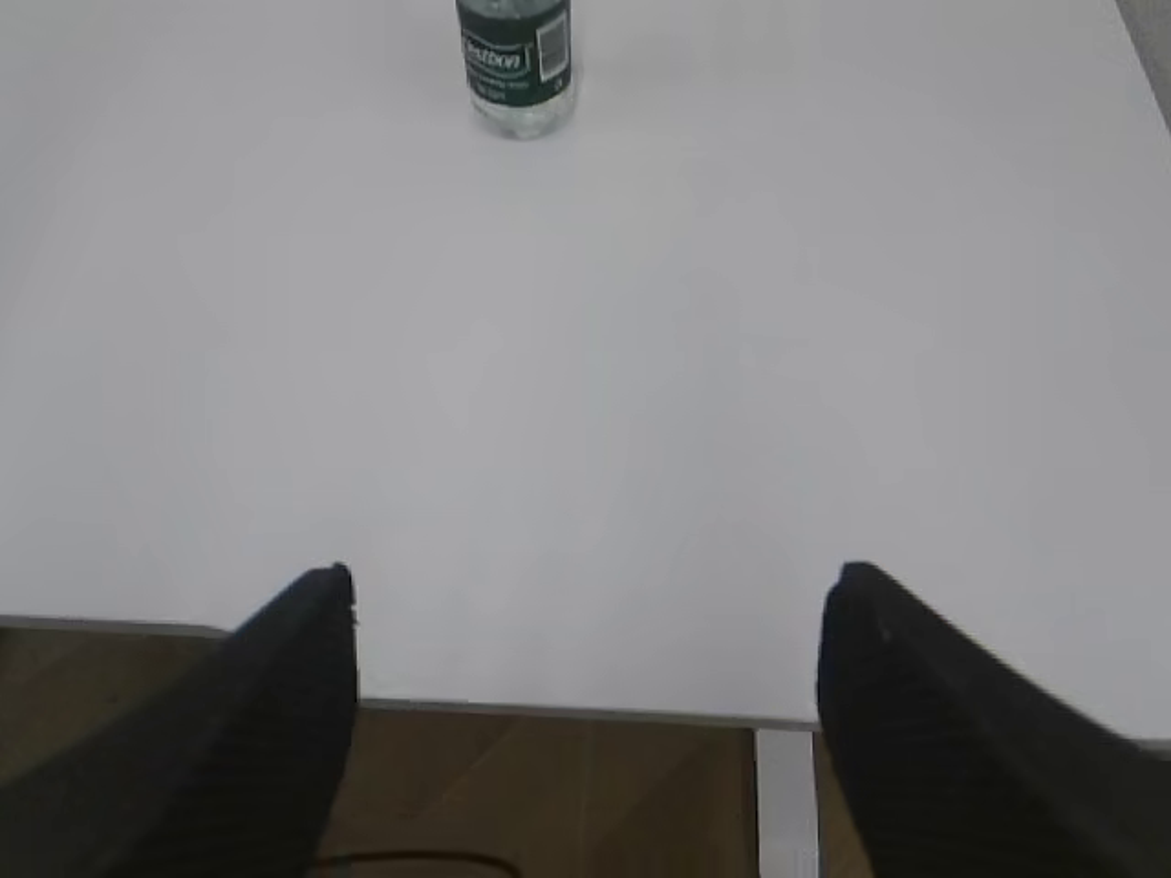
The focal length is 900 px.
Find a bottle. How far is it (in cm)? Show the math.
Pixel: (518, 46)
Edge pixels: (467, 72), (571, 62)
Size in the image = √((571 − 467)² + (72 − 62)²) = 104 px
Actual size ≈ 5.4 cm
Depth = focal length × actual size ÷ size in the image = 900 × 5.4 ÷ 104 = 46.7 cm
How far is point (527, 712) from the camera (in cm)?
33.8
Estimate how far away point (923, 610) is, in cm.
10.2
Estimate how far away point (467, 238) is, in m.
0.460
